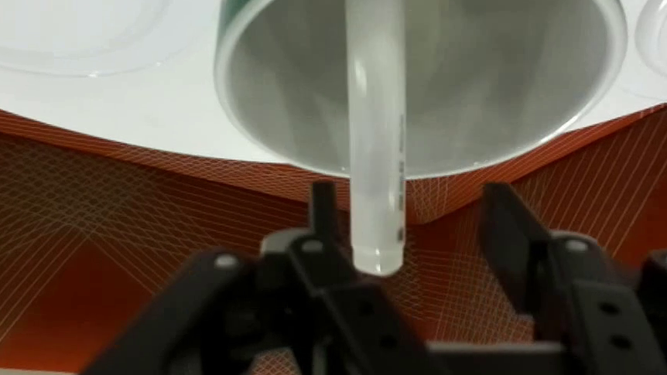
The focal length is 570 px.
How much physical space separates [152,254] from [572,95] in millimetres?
925

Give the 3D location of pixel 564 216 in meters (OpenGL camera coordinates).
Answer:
(0.407, -0.051, -1.032)

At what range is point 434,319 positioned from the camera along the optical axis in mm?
1237

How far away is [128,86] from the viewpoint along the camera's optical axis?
322mm

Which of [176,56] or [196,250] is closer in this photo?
[176,56]

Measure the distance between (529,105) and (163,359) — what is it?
161mm

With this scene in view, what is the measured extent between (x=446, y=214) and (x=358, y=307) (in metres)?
1.209

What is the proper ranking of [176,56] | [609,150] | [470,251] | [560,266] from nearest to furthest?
[560,266], [176,56], [609,150], [470,251]

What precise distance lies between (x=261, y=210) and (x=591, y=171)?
61.5 cm

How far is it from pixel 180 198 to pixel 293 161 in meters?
0.894

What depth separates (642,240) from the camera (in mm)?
915

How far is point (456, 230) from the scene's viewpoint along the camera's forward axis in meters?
1.248

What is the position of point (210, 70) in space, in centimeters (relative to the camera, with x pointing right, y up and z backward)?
(-6.8, 6.4, -30.7)

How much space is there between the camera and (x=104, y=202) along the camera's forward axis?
0.983 m

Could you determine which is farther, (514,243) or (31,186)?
(31,186)

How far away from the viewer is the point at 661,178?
91.2 centimetres

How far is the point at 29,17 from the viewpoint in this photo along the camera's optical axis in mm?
255

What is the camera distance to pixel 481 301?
1154mm

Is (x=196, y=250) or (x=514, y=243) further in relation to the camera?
(x=196, y=250)

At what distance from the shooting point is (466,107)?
0.749 feet

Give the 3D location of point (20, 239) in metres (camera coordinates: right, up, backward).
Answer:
(-0.505, -0.084, -0.897)

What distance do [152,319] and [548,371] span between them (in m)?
0.067

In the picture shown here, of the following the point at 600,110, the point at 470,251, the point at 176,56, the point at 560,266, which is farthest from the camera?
the point at 470,251
